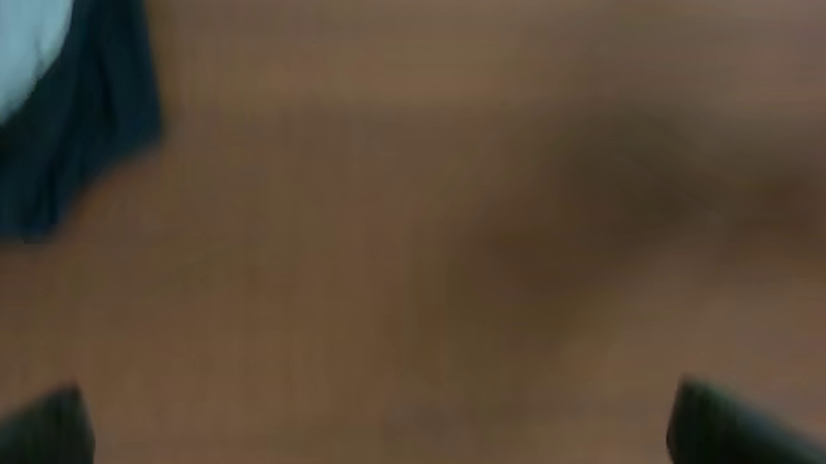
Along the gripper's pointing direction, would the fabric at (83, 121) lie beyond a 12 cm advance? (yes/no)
yes
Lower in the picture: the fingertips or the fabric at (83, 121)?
the fingertips
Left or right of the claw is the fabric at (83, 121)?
left
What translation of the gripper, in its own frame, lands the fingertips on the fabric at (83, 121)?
left: 19.9 cm, then down: 5.1 cm, then forward: 30.1 cm
